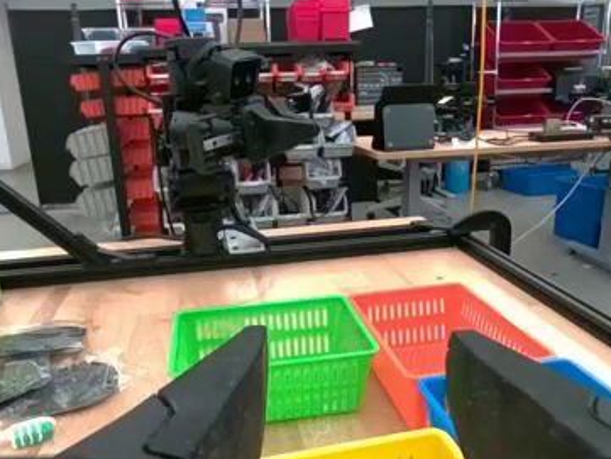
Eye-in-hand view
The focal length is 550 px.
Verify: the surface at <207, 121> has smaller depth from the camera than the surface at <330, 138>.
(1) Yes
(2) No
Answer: (1) Yes
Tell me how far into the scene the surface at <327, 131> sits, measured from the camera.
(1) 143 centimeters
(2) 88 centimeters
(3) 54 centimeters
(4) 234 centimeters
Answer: (4) 234 centimeters
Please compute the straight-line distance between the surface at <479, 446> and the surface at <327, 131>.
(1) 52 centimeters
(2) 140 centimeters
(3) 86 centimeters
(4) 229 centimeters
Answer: (4) 229 centimeters
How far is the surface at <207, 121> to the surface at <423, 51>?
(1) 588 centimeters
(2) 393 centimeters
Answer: (2) 393 centimeters
